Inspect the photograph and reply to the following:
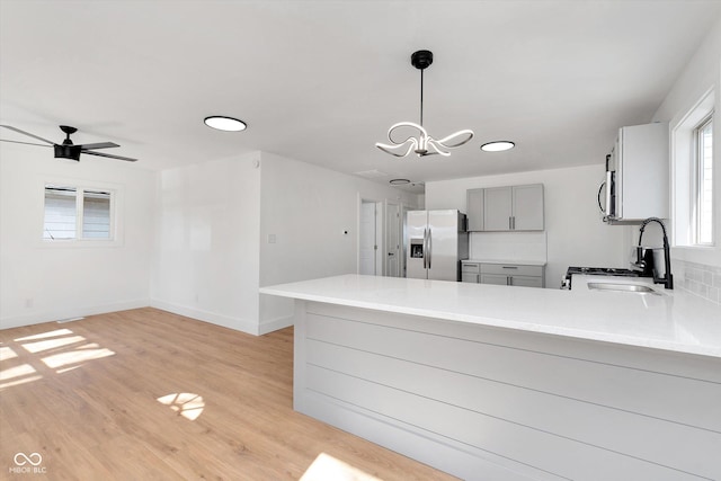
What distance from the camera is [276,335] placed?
420cm

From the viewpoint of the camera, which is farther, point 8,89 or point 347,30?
point 8,89

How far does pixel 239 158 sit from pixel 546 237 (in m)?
4.78

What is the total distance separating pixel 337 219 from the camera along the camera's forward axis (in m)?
5.49

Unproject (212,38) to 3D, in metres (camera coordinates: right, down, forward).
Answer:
(-0.84, -1.14, 1.85)

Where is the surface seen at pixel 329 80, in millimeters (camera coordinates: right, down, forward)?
(-220, -1135, 2322)

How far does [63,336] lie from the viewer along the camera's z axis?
13.2ft

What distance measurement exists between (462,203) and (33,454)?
5.74 metres

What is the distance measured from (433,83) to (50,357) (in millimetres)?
4442

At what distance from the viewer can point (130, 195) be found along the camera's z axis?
18.0 feet

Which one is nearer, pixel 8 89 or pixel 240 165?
pixel 8 89

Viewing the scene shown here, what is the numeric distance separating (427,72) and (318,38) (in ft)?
2.52

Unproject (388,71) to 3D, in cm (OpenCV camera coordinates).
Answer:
(18, -112, 218)

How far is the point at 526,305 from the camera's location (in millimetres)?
1538

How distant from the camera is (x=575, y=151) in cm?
411

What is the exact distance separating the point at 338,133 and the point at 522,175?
340 cm

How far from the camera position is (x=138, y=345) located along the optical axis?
374cm

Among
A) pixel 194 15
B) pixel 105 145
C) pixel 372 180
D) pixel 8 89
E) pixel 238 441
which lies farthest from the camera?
pixel 372 180

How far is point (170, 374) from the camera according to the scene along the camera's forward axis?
2.96 meters

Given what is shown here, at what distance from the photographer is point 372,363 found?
6.62ft

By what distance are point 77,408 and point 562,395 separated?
10.3 feet

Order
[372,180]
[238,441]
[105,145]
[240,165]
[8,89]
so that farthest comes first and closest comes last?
[372,180] > [240,165] > [105,145] > [8,89] > [238,441]

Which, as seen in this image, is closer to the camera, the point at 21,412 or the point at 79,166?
the point at 21,412
